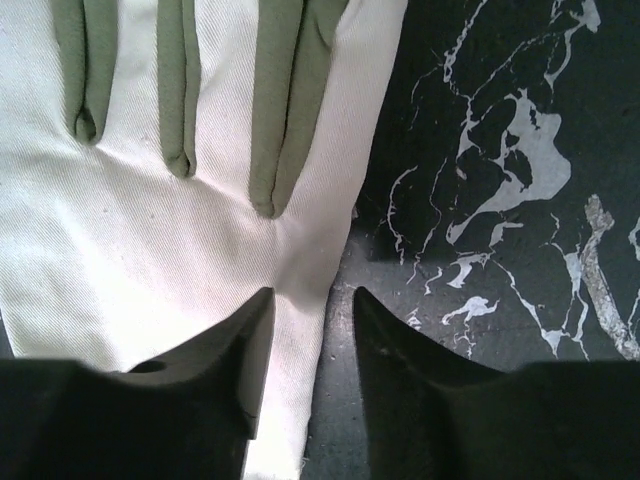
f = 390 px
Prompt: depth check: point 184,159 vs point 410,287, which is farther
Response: Ranking point 184,159 and point 410,287 by depth, the farther comes out as point 410,287.

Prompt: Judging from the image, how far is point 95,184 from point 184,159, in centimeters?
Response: The estimated distance from point 184,159 to point 95,184 is 3.4 cm.

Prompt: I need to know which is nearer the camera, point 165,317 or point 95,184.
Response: Looking at point 165,317 and point 95,184, the camera sits closer to point 95,184.

